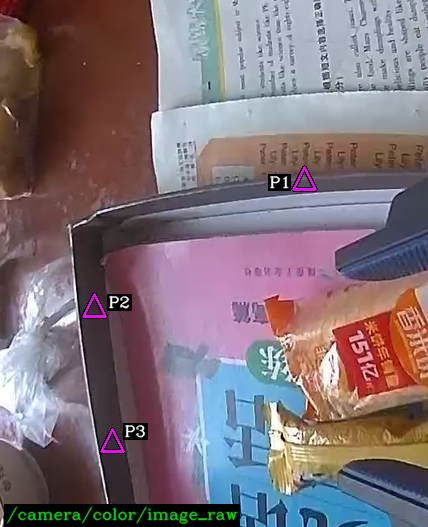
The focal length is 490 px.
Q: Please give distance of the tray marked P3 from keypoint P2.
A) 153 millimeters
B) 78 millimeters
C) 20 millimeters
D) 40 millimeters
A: B) 78 millimeters
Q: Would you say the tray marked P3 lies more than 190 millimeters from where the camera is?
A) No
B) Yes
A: B) Yes
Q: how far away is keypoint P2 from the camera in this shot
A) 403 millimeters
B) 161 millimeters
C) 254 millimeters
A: C) 254 millimeters
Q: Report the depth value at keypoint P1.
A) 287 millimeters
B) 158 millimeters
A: B) 158 millimeters
